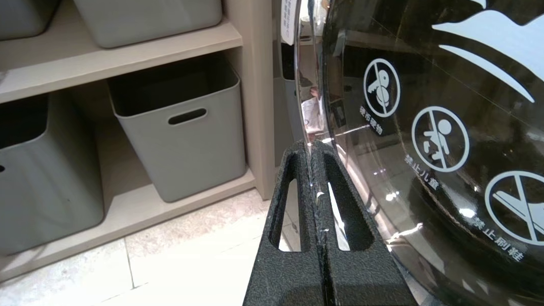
(1) Find the depth of the spot at column 23, row 157.
A) 33.1 centimetres
B) 191.1 centimetres
C) 59.3 centimetres
D) 106.5 centimetres
Solution: C
(2) Find the depth of the spot at column 167, row 227.
A) 49.9 centimetres
B) 84.2 centimetres
Solution: B
(3) Find the depth of the spot at column 230, row 154.
A) 81.7 centimetres
B) 42.8 centimetres
C) 155.9 centimetres
Solution: A
(4) Find the depth of the spot at column 412, row 130.
A) 40.2 centimetres
B) 27.2 centimetres
Solution: B
(5) Find the depth of the spot at column 133, row 235.
A) 82.9 centimetres
B) 116.5 centimetres
Solution: A
(6) Find the depth of the spot at column 13, row 22.
A) 114.9 centimetres
B) 58.6 centimetres
C) 29.9 centimetres
D) 225.2 centimetres
Solution: B
(7) Where along the depth axis is the spot at column 175, row 65, counting from the camera?
A) 167.4 centimetres
B) 86.9 centimetres
Solution: B
